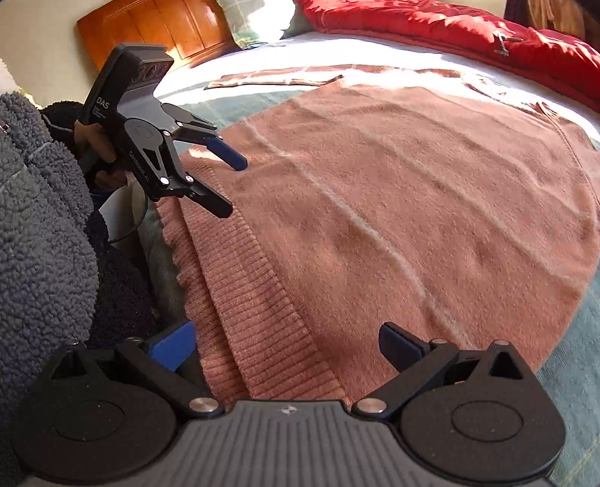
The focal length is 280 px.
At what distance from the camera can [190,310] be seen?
0.213 metres

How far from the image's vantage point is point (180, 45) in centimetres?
103.0

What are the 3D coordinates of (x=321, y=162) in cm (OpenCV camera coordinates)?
(2.3, -8.5, 29.1)

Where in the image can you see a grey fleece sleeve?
(32, 225)

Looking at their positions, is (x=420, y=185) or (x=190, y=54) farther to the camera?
(x=190, y=54)

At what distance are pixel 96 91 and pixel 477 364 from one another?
30.6 cm

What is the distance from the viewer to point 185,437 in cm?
4.2

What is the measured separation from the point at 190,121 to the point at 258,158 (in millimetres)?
95

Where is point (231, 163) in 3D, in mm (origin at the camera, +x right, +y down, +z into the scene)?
(-80, -95, 320)

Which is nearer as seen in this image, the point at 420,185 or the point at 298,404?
the point at 298,404

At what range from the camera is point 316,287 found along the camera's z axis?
0.199 metres

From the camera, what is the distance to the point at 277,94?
492 mm

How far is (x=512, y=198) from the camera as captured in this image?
0.201m

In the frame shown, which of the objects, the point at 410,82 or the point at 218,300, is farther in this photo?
the point at 410,82

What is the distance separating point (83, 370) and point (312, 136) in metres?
0.327

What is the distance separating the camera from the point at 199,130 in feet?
0.951

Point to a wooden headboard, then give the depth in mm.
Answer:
(154, 30), 911 mm

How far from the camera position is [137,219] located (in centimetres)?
35.2

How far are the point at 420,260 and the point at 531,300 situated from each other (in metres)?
0.090

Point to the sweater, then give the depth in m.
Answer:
(413,186), 0.237 m
